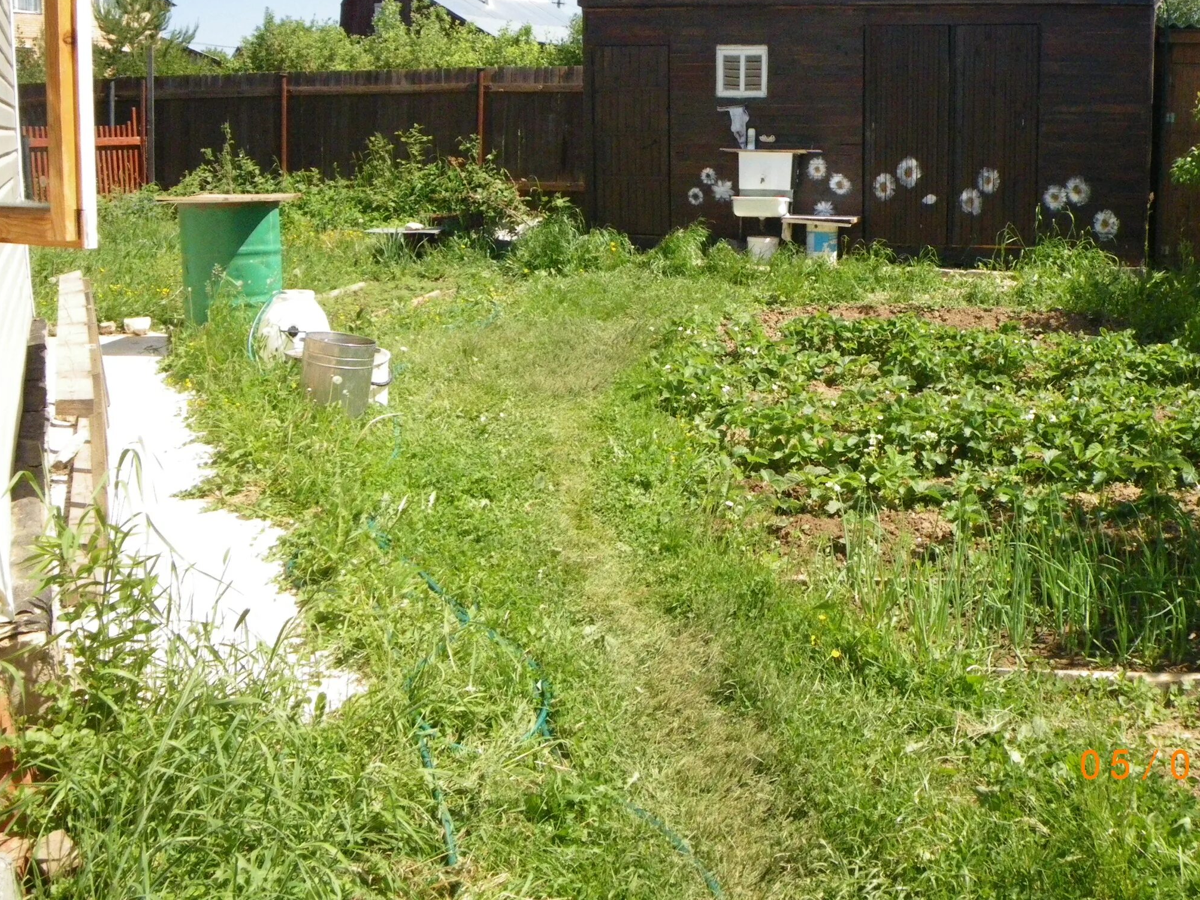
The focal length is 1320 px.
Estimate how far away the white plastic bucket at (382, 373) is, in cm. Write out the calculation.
Endpoints: (385, 348), (378, 405)
True span ≈ 31.1 cm
Span in the image = √((385 - 378)² + (405 - 348)²) = 57 px
Depth = focal length × true span / span in the image = 1320 × 31.1 / 57 = 720.2 cm
